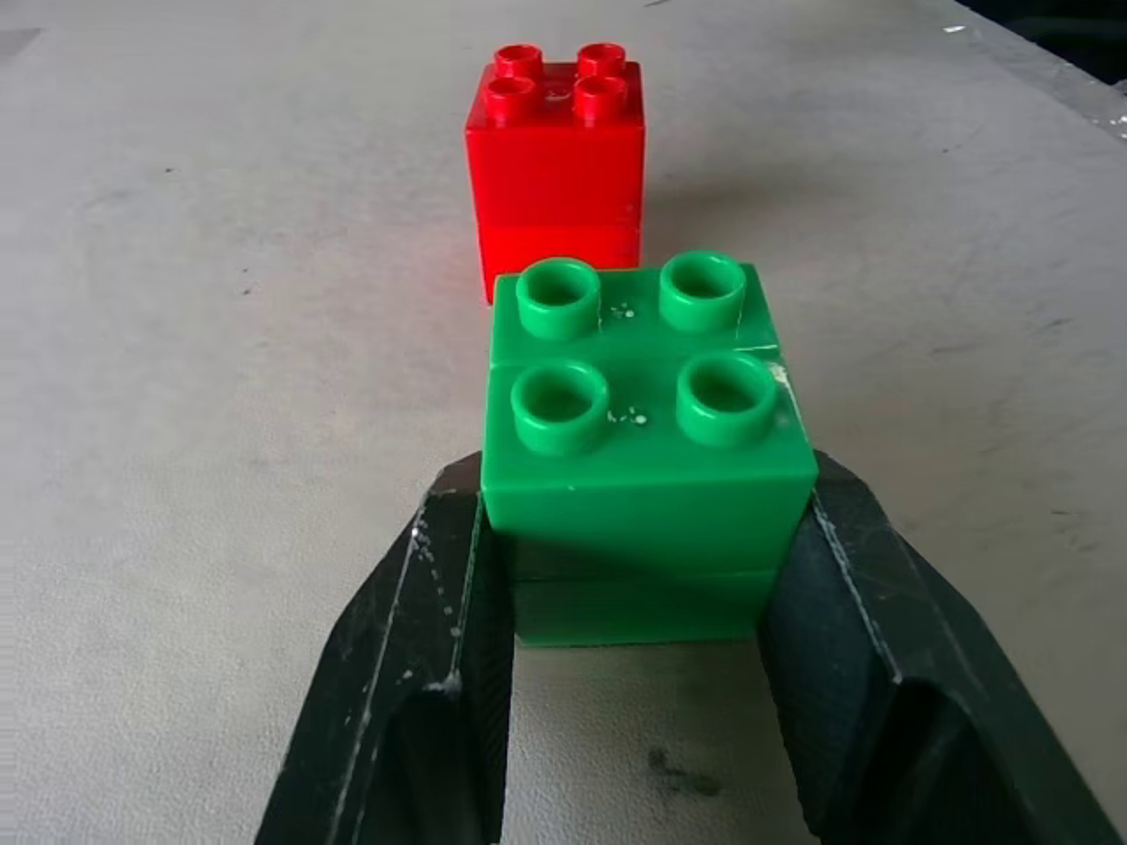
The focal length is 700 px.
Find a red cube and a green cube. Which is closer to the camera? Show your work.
Red cube: pixel (555, 148), depth ~ 11.4 cm
Green cube: pixel (641, 451), depth ~ 7.1 cm
Comparison: 7.1 < 11.4
Answer: green cube
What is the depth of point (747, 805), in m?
0.07
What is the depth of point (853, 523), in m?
0.07
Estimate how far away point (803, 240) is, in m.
0.15
